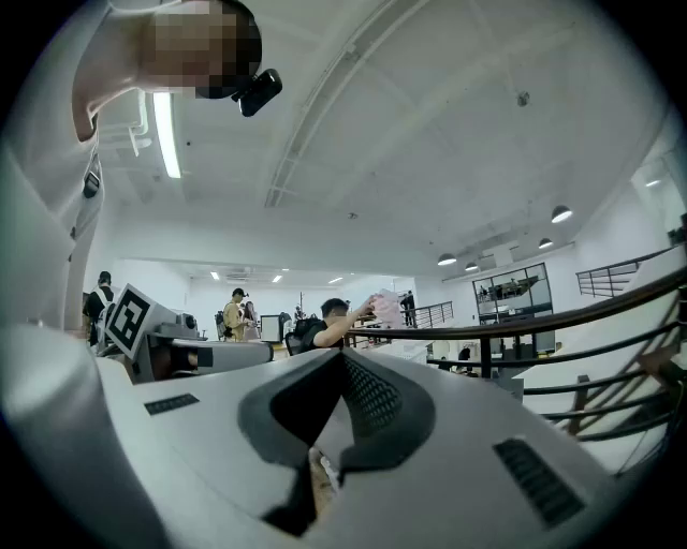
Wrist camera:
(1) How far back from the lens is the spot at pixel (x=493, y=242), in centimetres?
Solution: Approximately 452.8 cm.
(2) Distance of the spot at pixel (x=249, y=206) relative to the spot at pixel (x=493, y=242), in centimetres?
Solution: I get 744.1 cm.
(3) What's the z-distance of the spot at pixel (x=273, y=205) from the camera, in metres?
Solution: Roughly 2.955 m from the viewpoint.
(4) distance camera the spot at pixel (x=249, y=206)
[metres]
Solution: Roughly 2.854 m.
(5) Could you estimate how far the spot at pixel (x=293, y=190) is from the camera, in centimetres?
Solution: Depth: 283.1 cm.
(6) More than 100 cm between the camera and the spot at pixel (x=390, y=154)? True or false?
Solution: True.
